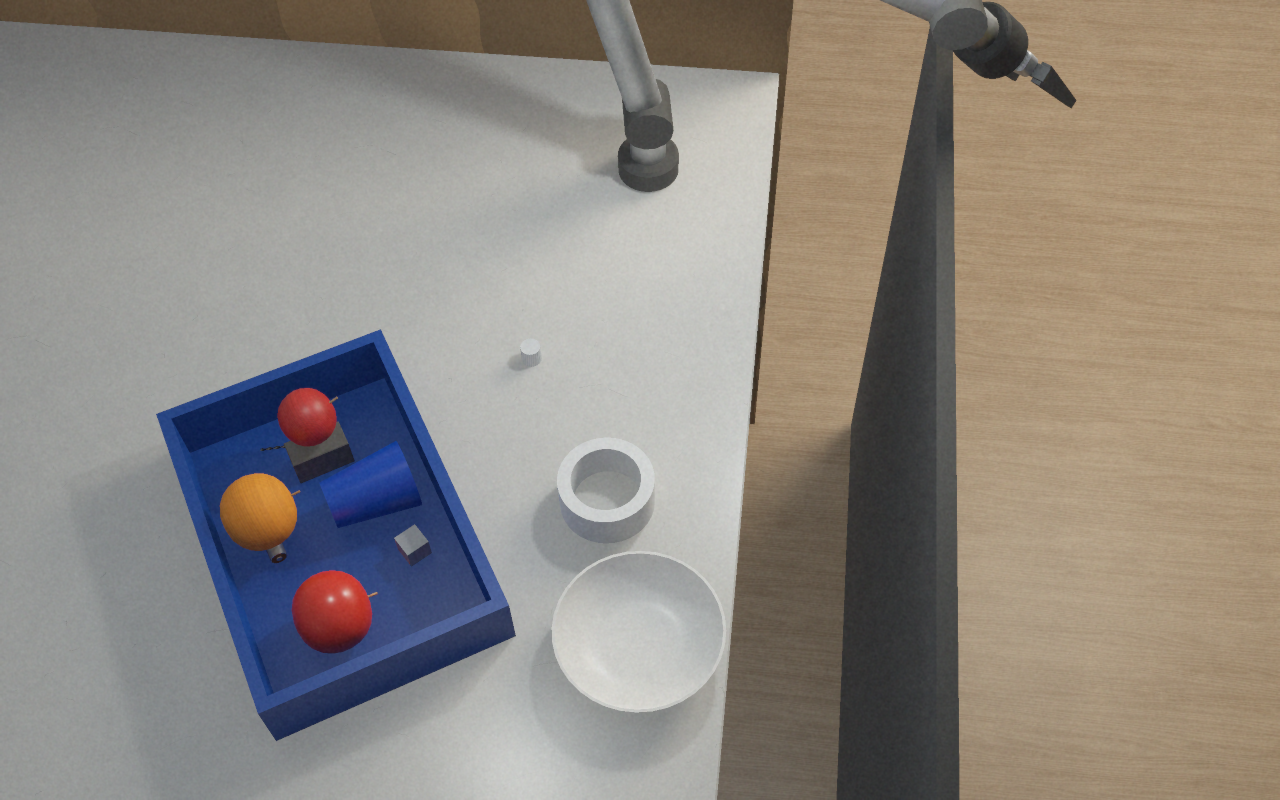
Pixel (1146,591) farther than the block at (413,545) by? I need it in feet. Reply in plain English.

Subtracting the depth of the block at (413,545) from that of pixel (1146,591) gives 3.1 ft.

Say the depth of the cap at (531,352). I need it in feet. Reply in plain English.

The cap at (531,352) appears at a camera distance of 5.4 ft.

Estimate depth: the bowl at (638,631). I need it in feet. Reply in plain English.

The bowl at (638,631) is at a depth of 4.8 ft.

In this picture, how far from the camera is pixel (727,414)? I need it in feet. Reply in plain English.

The photo places pixel (727,414) at a depth of 5.3 ft.

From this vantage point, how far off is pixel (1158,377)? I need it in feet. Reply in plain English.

Pixel (1158,377) lies at roughly 8.9 ft from the camera.

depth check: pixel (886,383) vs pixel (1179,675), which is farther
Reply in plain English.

When pixel (886,383) and pixel (1179,675) are compared by camera distance, the farther is pixel (1179,675).

